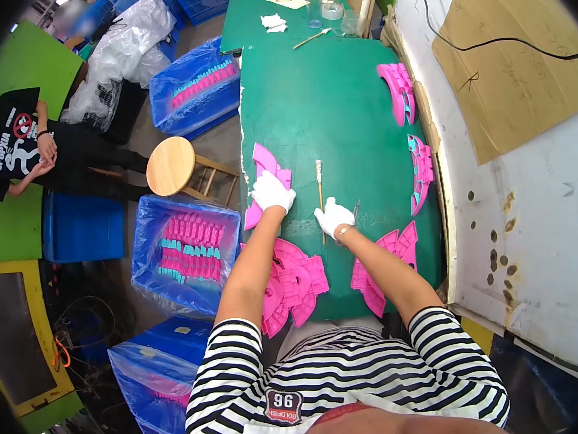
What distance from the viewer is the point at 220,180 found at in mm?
1488

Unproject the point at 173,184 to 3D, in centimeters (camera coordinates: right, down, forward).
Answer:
(-51.1, -14.3, 88.6)

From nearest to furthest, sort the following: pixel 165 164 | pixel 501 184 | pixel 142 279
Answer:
1. pixel 501 184
2. pixel 165 164
3. pixel 142 279

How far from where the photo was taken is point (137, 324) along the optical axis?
4.920ft

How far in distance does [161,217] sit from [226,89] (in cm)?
88.4

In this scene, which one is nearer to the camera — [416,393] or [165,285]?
[416,393]

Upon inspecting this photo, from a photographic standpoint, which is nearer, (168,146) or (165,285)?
(168,146)

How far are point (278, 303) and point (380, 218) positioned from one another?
1.201 ft

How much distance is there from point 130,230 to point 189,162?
1.200m

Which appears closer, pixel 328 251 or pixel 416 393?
pixel 416 393

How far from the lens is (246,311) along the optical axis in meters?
0.310

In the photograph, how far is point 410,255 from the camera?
1.864 feet

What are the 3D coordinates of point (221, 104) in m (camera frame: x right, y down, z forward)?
(-0.430, -0.712, 1.255)

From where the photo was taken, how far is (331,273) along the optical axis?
599mm

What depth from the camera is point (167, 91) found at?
125.6cm

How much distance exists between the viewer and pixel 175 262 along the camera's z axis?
1.373 meters

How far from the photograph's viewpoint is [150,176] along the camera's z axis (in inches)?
35.80

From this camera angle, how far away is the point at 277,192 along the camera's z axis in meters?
0.552

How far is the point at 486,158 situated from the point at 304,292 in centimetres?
53.4

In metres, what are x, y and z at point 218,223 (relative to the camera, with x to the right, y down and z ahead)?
(-0.449, 0.039, 1.370)

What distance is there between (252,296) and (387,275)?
0.238m

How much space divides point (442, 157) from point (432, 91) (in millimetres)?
186

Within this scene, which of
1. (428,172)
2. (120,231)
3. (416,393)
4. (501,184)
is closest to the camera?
(416,393)
